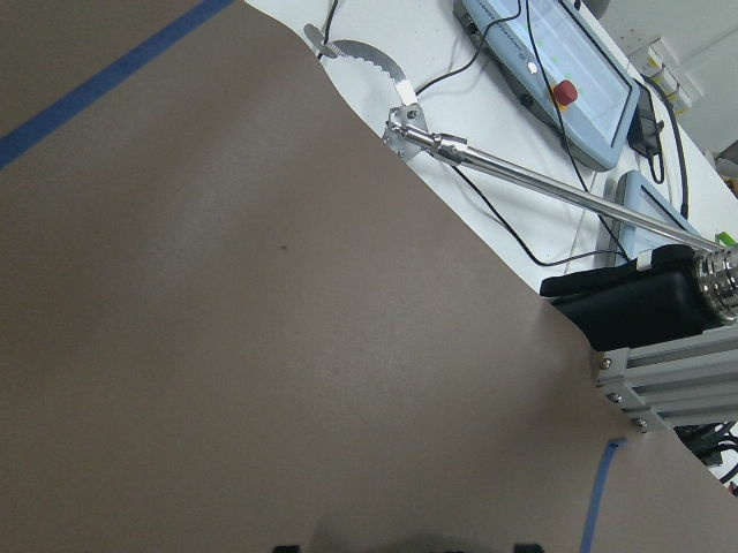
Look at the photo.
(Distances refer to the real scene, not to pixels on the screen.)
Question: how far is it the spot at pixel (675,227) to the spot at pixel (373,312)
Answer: around 54.2 cm

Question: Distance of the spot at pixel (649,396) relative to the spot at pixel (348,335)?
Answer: around 23.6 cm

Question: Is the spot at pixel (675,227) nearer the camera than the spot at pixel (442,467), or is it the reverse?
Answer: the spot at pixel (442,467)

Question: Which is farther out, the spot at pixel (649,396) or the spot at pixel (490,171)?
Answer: the spot at pixel (490,171)

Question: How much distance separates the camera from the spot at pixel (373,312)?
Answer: around 31.4 cm

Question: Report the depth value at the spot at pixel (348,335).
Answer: around 30.0 cm

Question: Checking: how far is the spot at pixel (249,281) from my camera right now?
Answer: around 27.6 cm

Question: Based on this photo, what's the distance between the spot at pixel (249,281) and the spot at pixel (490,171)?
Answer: around 33.2 cm

